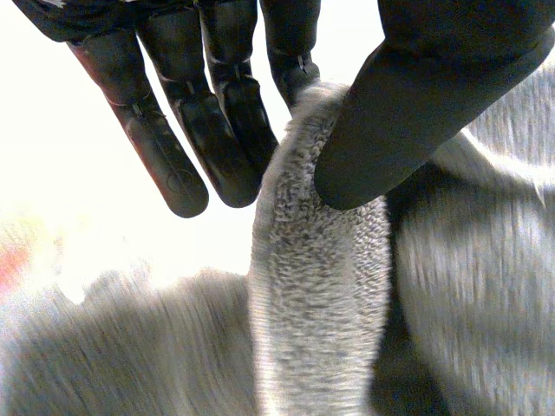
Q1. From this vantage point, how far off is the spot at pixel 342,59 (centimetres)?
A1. Approximately 70.4 cm.

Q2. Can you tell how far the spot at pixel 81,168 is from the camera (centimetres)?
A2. Approximately 55.5 cm.

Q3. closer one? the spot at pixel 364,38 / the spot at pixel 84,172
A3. The spot at pixel 84,172.

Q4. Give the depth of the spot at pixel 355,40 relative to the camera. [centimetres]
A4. Approximately 70.8 cm.

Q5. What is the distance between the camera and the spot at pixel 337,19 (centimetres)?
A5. Approximately 67.7 cm.

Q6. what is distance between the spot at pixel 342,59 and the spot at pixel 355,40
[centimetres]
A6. Approximately 5.1 cm.

